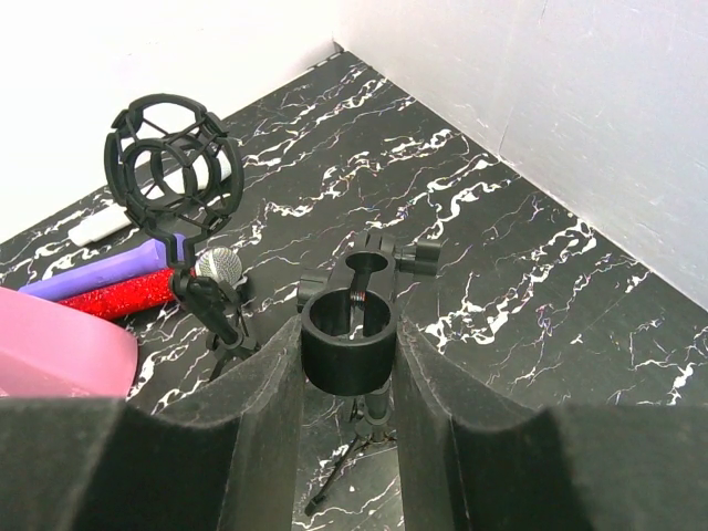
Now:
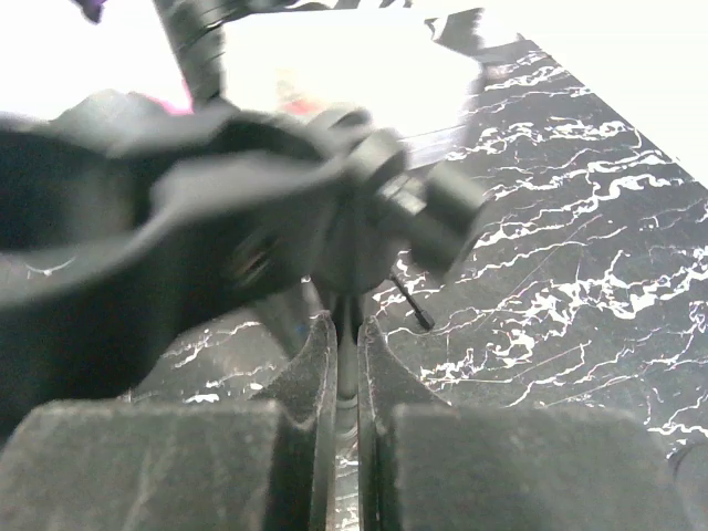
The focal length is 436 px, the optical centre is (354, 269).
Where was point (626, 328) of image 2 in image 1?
[489, 353]
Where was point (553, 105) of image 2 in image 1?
[384, 125]
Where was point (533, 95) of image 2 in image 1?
[363, 119]
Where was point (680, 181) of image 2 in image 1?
[509, 181]
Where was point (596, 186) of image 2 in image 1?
[438, 207]
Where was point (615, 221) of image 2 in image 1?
[461, 242]
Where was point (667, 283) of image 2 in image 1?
[515, 295]
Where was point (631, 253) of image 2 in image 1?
[480, 273]
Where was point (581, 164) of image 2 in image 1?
[421, 186]
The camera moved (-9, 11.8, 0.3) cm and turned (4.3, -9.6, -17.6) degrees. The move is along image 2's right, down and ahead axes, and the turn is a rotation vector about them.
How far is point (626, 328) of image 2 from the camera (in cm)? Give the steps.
Match in image 1: (489, 353)
Lens distortion: small
Corrected for the turn = (489, 353) rotated by (-4.3, 9.6, 17.6) degrees = (536, 446)
Shift in y = 446 - 328 = 118 px
Pixels from centre = 446 - 269 = 177 px
Depth = (focal length * move down - pixels from centre * move ahead) / shift = (436 * 11.8 - 177 * 0.3) / 118 = (5144.8 - 53.1) / 118 = 5091.7 / 118 = 43.1 cm
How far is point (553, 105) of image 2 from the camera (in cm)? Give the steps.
Match in image 1: (384, 125)
Lens distortion: small
Corrected for the turn = (384, 125) rotated by (-4.3, 9.6, 17.6) degrees = (495, 183)
Shift in y = 183 - 105 = 78 px
Pixels from centre = 183 - 269 = -86 px
Depth = (focal length * move down - pixels from centre * move ahead) / shift = (436 * 11.8 - (-86) * 0.3) / 78 = (5144.8 - (-25.8)) / 78 = 5170.6 / 78 = 66.3 cm
